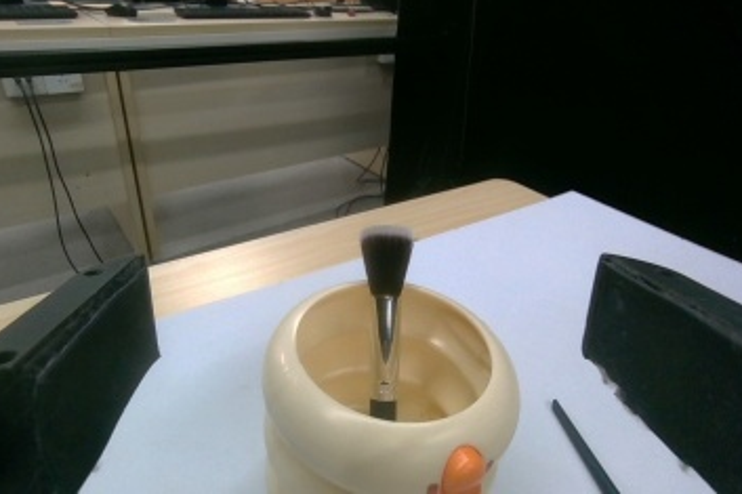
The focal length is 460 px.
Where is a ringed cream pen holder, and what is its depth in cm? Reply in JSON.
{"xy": [339, 450], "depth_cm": 14.7}
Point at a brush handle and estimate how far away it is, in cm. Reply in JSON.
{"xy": [385, 339], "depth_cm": 19.6}
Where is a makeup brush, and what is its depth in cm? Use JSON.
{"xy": [387, 242], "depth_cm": 19.7}
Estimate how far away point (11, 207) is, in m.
1.191
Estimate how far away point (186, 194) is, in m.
1.746
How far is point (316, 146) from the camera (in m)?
1.705
